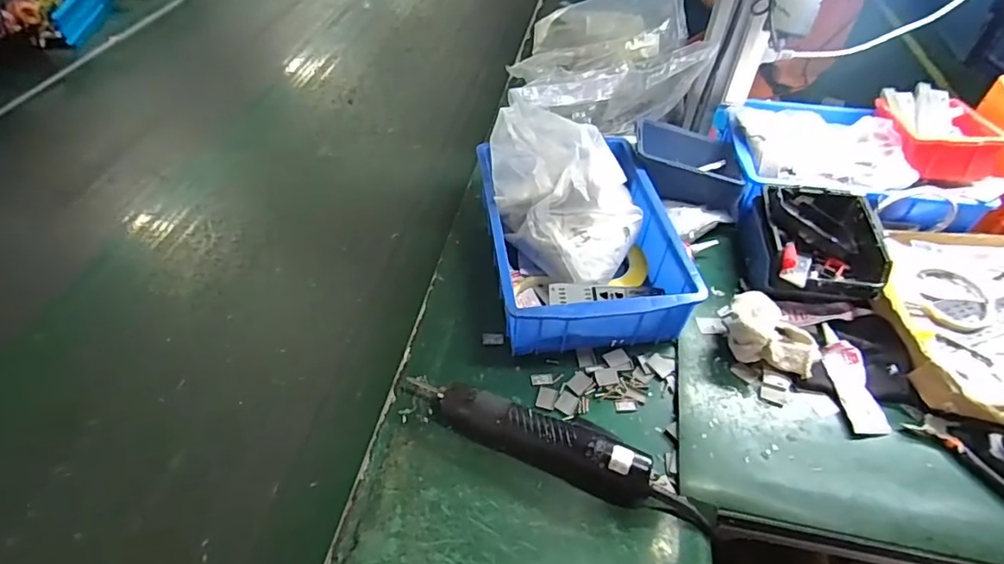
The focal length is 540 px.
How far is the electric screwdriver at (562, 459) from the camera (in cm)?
48.8
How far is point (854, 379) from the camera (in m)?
0.54
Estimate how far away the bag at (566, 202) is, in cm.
59.9
